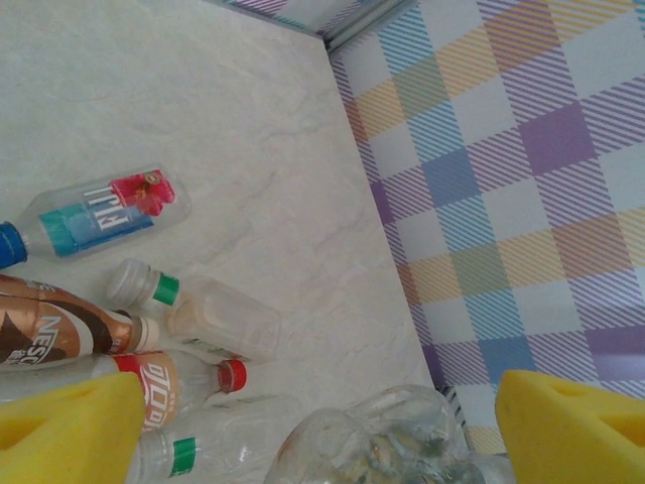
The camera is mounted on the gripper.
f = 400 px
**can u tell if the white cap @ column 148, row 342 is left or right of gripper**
The lateral correction needed for the white cap @ column 148, row 342 is to the left.

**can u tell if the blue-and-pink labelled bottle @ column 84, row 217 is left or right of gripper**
The lateral correction needed for the blue-and-pink labelled bottle @ column 84, row 217 is to the left.

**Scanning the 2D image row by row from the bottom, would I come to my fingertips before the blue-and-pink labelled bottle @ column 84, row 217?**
Yes.

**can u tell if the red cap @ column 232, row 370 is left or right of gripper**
The lateral correction needed for the red cap @ column 232, row 370 is to the left.

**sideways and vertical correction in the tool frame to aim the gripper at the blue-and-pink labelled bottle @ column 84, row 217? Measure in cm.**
In gripper coordinates, pointing the fingers straight at the blue-and-pink labelled bottle @ column 84, row 217 calls for a shift of 17.6 cm left and 4.0 cm down.

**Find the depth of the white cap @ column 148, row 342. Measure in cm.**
The scene depth at the white cap @ column 148, row 342 is 33.3 cm.

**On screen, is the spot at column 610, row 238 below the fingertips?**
No.

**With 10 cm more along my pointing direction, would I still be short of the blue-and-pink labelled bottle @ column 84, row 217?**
yes

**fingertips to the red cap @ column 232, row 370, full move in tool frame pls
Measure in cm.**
In the end effector's own frame, reaching the red cap @ column 232, row 370 takes a move of 8.1 cm left, 20.3 cm down and 21.9 cm forward.

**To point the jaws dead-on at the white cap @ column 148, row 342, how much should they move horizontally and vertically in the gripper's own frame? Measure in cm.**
To center the white cap @ column 148, row 342 on the tool axis, the gripper moves 14.3 cm left and 14.9 cm down.

